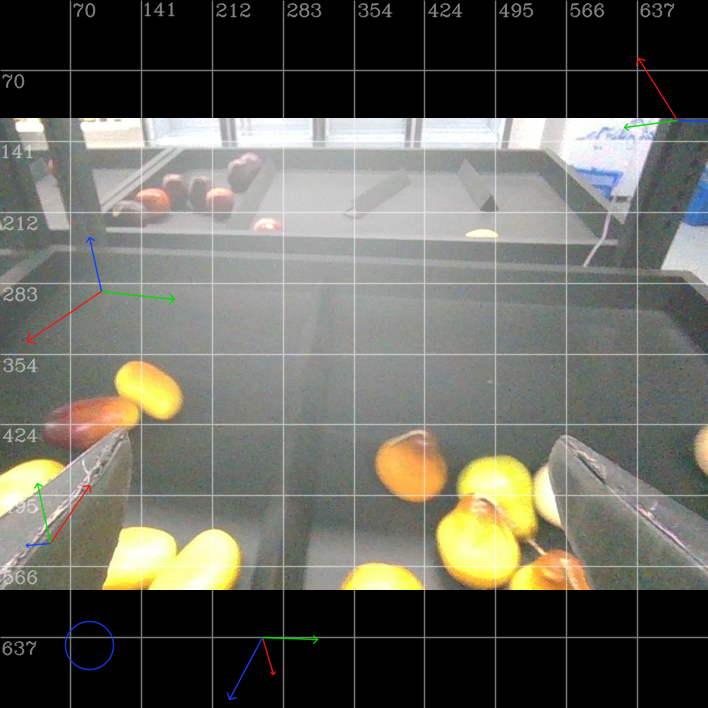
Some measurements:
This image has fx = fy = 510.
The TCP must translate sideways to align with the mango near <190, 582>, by 10.5 centimetres to the left.
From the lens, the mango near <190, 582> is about 45.4 centimetres away.
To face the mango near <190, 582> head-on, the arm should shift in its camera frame down.
